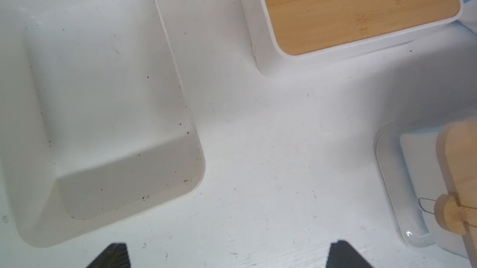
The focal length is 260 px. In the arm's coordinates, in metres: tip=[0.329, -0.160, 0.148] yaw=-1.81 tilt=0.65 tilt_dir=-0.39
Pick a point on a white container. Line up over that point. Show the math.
White container: pixel (100, 148)
Where the gripper would land: (212, 195)
Offset right in the image ≈ -0.098 m
Offset up in the image ≈ 0.040 m
Image right, in the arm's axes = (cos(yaw), sin(yaw)) = (cos(-1.81), sin(-1.81)) = (-0.237, -0.972)
Image up, in the arm's axes = (-sin(yaw), cos(yaw)) = (0.972, -0.237)
Move = offset right * image right + offset up * image up = -0.098 * (-0.237, -0.972) + 0.040 * (0.972, -0.237) = (0.062, 0.086) m
Goal = tip + move = (0.329, -0.160) + (0.062, 0.086) = (0.391, -0.074) m
Length of the move = sqrt(0.062^2 + 0.086^2) = 0.106 m
Lined up before the move (within 0.02 m)? 0.106 >= 0.02, so no
